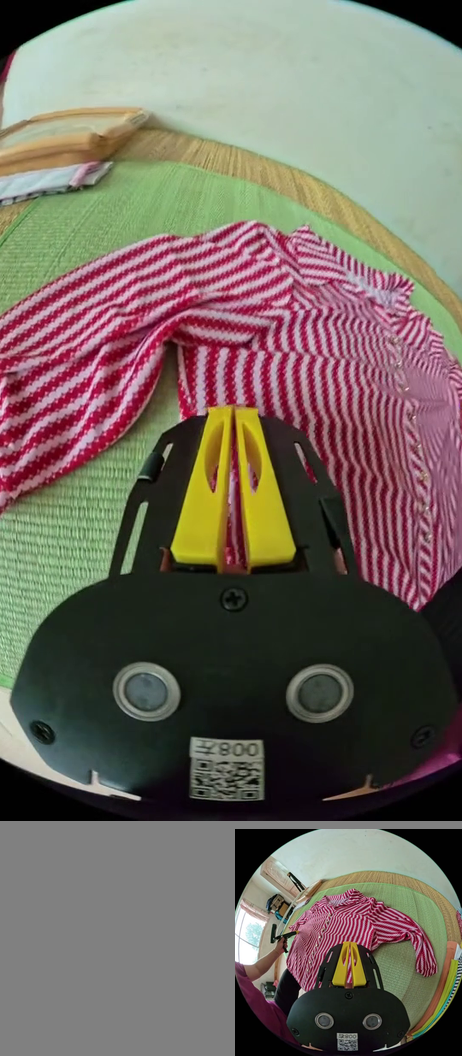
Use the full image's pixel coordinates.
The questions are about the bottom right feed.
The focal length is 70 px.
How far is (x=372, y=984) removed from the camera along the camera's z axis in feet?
0.188

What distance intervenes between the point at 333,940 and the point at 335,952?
191 mm

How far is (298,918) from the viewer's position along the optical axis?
0.552 m

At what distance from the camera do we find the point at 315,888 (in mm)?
568

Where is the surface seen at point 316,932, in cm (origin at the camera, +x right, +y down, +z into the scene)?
(-17.8, -6.4, 32.8)

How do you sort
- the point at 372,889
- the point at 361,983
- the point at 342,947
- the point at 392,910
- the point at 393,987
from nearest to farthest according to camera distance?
1. the point at 361,983
2. the point at 342,947
3. the point at 393,987
4. the point at 392,910
5. the point at 372,889

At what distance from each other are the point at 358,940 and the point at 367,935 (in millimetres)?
36

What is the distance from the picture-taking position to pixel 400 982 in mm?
150

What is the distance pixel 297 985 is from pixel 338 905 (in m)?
0.613

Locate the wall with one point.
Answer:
(367, 852)

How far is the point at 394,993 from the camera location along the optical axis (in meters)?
0.147

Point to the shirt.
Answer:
(348, 923)

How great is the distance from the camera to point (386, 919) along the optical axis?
22.1 centimetres

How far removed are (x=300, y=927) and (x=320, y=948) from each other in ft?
1.108

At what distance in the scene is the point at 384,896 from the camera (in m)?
0.250

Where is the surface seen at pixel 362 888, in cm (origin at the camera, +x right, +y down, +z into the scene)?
(7.7, -33.7, 31.5)

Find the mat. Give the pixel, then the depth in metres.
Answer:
(400, 961), 0.169 metres

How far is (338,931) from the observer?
27.8cm

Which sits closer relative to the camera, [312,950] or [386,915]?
[386,915]

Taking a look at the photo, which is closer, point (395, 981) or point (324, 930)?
point (395, 981)
